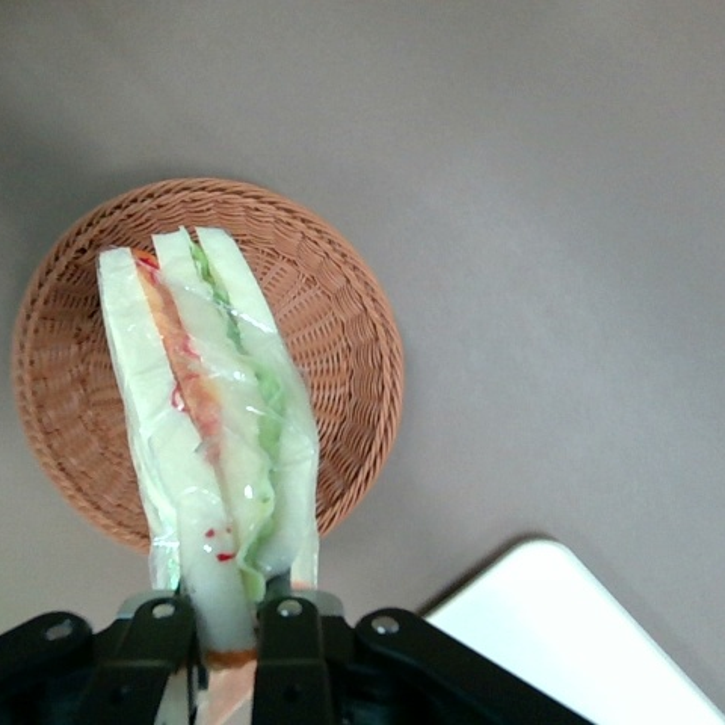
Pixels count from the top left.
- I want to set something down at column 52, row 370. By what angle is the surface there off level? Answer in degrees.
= 61
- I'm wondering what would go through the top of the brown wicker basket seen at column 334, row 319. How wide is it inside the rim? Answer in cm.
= 26.7
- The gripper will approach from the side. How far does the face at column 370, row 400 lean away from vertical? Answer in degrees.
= 28
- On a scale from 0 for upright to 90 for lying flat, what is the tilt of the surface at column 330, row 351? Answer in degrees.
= 86
